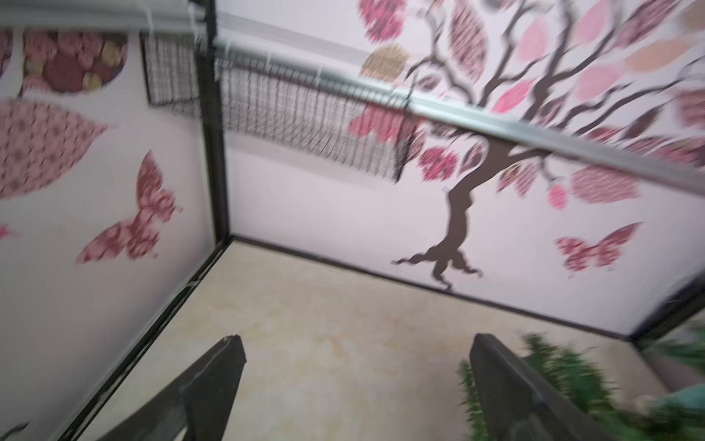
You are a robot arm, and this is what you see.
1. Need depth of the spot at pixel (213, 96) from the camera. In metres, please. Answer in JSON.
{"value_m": 0.468}
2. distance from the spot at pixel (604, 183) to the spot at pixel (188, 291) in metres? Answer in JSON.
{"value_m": 0.934}
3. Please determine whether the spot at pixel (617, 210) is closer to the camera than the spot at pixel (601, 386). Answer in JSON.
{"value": false}
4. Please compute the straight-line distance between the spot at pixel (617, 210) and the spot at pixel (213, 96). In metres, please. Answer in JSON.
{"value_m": 0.906}
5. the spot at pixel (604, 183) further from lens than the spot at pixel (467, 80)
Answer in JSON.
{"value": true}
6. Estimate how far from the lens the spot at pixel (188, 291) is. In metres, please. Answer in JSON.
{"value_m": 0.534}
